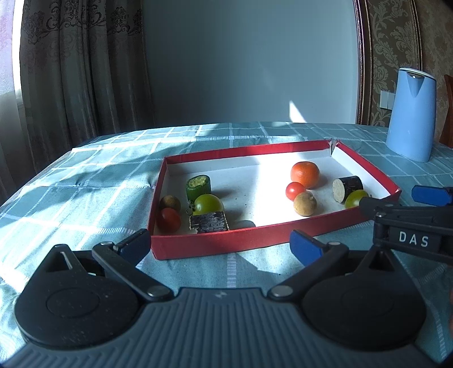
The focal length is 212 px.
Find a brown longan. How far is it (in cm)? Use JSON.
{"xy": [169, 202], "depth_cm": 24.1}
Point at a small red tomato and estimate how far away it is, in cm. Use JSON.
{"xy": [169, 219], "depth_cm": 22.2}
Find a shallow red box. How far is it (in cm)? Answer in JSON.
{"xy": [198, 246], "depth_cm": 18.7}
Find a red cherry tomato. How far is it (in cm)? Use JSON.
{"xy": [295, 191], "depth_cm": 25.6}
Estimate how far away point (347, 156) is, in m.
0.335
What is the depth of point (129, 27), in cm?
96.9
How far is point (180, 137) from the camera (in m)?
0.515
